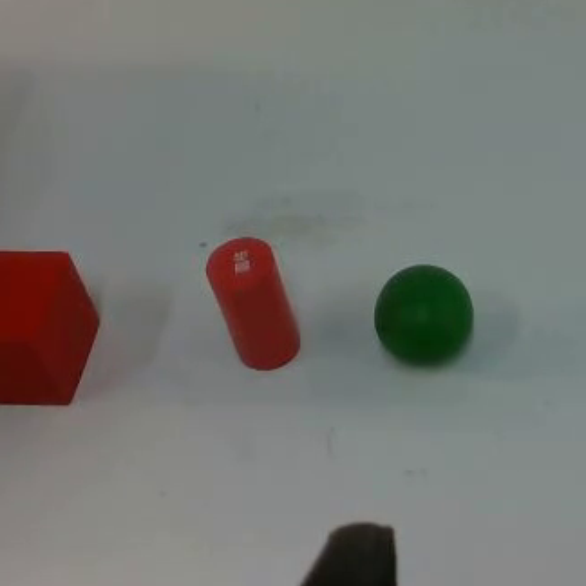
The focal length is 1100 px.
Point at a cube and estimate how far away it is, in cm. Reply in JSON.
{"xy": [11, 326], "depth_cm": 45.5}
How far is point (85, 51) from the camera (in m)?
0.654
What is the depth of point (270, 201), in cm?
56.0
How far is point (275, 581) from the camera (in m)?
0.423
